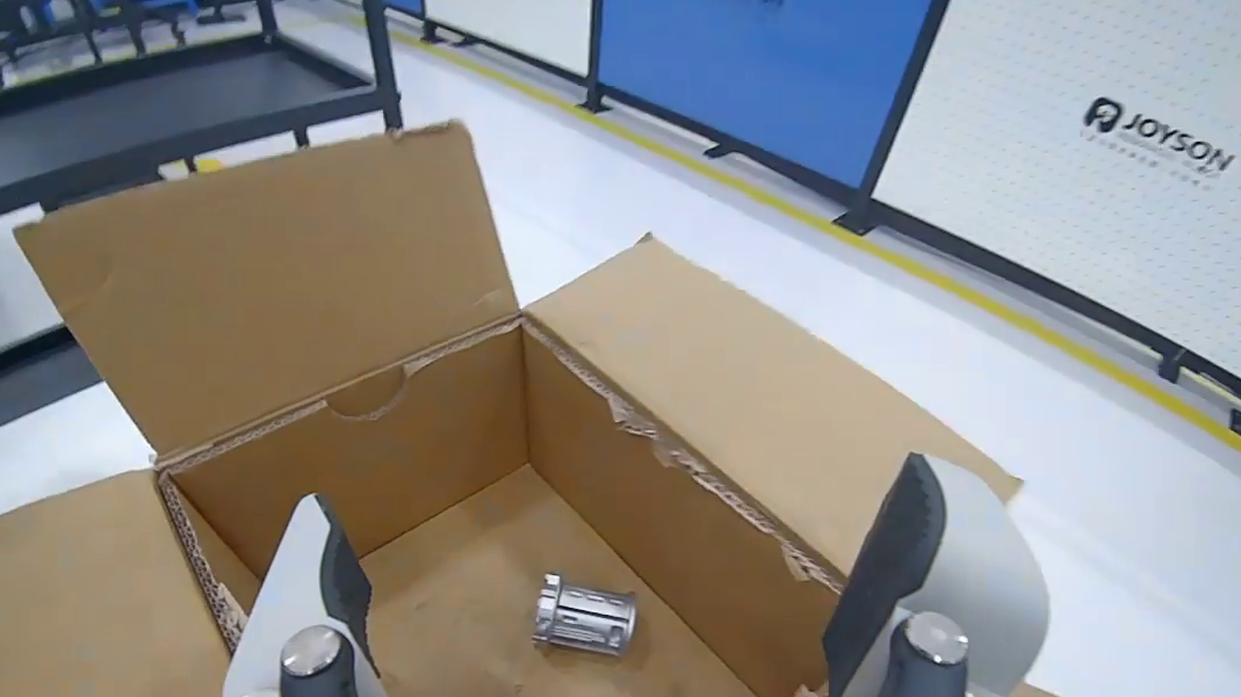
The metal cylinder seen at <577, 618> doesn't move. Which way, right or left, does the box seen at <304, 321> need to travel in the image to reach it? Right.
Is the metal cylinder narrow enough for fingers limited to a 7 cm opening? Yes.
Using the box seen at <304, 321> as the anchor, which vertical direction in the image is the metal cylinder? Answer up or down. Down.
